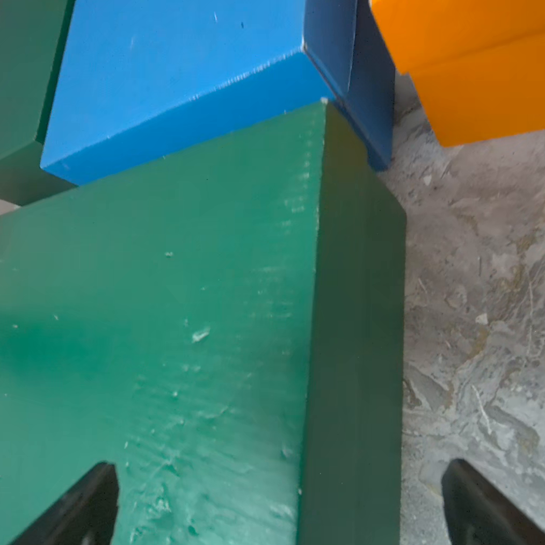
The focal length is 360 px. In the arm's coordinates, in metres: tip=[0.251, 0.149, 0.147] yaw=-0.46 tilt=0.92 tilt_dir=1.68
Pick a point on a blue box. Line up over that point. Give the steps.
Blue box: pixel (204, 45)
Going straight down, the gripper lands at: (428, 432)
Error right in the image: about -0.071 m
Error up in the image: about 0.193 m
Image right, in the arm's axes = (cos(yaw), sin(yaw)) = (cos(-0.46), sin(-0.46)) = (0.896, -0.444)
Image up, in the arm's axes = (-sin(yaw), cos(yaw)) = (0.444, 0.896)
Move = error right * image right + error up * image up = -0.071 * (0.896, -0.444) + 0.193 * (0.444, 0.896) = (0.022, 0.204) m
New position = tip + move = (0.251, 0.149) + (0.022, 0.204) = (0.273, 0.353) m
Distance to move = sqrt(0.022^2 + 0.204^2) = 0.205 m
Lined up already (within 0.02 m)? 0.205 >= 0.02, so no
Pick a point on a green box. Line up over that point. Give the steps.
Green box: pixel (187, 345)
Going straight down, the gripper lands at: (428, 432)
Error right in the image: about -0.068 m
Error up in the image: about 0.039 m
Image right, in the arm's axes = (cos(yaw), sin(yaw)) = (cos(-0.46), sin(-0.46)) = (0.896, -0.444)
Image up, in the arm's axes = (-sin(yaw), cos(yaw)) = (0.444, 0.896)
Move = error right * image right + error up * image up = -0.068 * (0.896, -0.444) + 0.039 * (0.444, 0.896) = (-0.044, 0.065) m
New position = tip + move = (0.251, 0.149) + (-0.044, 0.065) = (0.207, 0.214) m
Distance to move = sqrt((-0.044)^2 + 0.065^2) = 0.078 m
Lined up already (within 0.02 m)? 0.078 >= 0.02, so no
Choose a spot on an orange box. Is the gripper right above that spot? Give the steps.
Orange box: pixel (527, 48)
Going straight down, the gripper lands at: (428, 432)
Error right in the image: about 0.071 m
Error up in the image: about 0.148 m
Image right, in the arm's axes = (cos(yaw), sin(yaw)) = (cos(-0.46), sin(-0.46)) = (0.896, -0.444)
Image up, in the arm's axes = (-sin(yaw), cos(yaw)) = (0.444, 0.896)
Move = error right * image right + error up * image up = 0.071 * (0.896, -0.444) + 0.148 * (0.444, 0.896) = (0.129, 0.101) m
New position = tip + move = (0.251, 0.149) + (0.129, 0.101) = (0.380, 0.250) m
Distance to move = sqrt(0.129^2 + 0.101^2) = 0.164 m
Lined up (within 0.02 m)? 0.164 >= 0.02, so no
